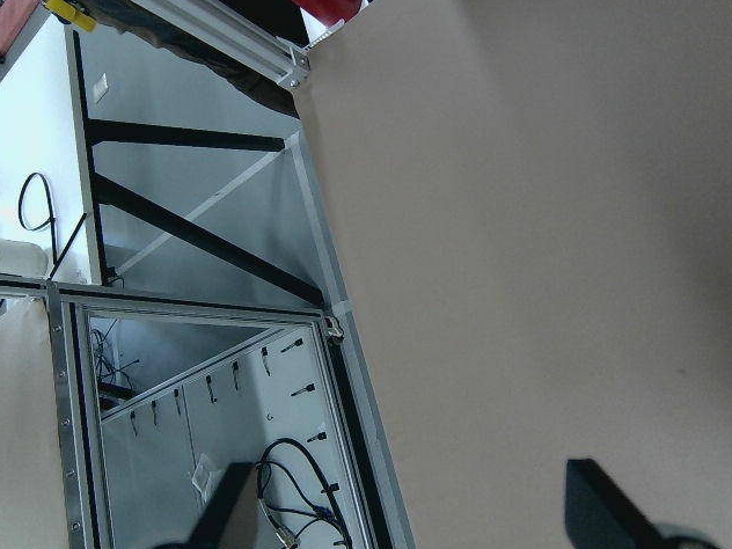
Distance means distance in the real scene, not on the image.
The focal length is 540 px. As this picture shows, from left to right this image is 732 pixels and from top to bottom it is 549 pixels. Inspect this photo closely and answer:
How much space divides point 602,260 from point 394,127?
0.789ft

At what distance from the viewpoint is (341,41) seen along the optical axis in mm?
593

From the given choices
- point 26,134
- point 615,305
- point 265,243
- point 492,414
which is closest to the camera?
point 615,305

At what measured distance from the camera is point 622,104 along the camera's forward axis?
0.42 meters

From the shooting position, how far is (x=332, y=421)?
1.47m

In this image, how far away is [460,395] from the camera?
0.47m

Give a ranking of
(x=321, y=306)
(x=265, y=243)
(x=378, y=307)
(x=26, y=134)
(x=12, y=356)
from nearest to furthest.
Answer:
(x=378, y=307), (x=12, y=356), (x=26, y=134), (x=321, y=306), (x=265, y=243)

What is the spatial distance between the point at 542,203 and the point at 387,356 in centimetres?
19.8

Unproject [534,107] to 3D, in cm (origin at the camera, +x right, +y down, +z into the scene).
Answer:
(14.4, -14.3, 46.0)

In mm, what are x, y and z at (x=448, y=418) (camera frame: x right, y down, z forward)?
(73, 127, 473)

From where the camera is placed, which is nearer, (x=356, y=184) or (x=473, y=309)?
(x=473, y=309)

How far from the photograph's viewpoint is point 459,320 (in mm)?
478

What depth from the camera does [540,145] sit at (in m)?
0.45

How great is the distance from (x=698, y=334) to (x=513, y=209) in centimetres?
16.8

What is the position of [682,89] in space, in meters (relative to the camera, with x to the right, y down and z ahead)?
(0.233, -0.136, 0.396)

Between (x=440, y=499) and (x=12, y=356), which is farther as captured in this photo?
(x=12, y=356)

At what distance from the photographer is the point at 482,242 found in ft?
1.55

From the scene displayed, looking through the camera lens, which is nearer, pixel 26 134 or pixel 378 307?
pixel 378 307

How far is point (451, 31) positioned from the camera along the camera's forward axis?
51.5 cm

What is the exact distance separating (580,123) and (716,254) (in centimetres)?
14.3

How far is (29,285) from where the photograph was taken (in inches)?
35.02

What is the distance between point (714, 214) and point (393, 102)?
0.30 metres

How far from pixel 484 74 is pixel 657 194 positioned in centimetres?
18.7
